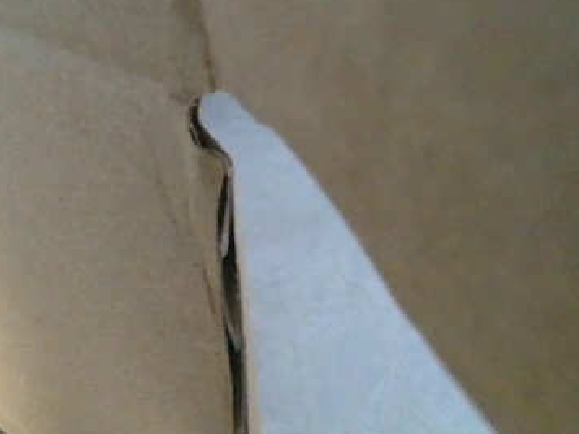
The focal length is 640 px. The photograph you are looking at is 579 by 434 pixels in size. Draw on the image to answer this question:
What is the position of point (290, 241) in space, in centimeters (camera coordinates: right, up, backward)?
(0.0, -1.3, -32.1)

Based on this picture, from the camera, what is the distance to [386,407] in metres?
0.26

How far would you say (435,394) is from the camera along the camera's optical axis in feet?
0.86

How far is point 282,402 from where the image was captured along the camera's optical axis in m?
0.27

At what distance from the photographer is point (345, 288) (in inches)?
11.79

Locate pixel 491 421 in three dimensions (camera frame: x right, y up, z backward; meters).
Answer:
(0.073, -0.074, -0.232)

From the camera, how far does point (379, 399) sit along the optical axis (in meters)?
0.26

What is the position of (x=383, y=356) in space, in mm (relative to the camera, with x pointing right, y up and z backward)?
(40, -60, -275)

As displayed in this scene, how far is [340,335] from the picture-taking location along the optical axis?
0.28 metres

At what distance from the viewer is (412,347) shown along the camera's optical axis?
27.6cm

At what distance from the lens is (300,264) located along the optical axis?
0.31 m

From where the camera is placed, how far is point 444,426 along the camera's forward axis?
0.830 ft
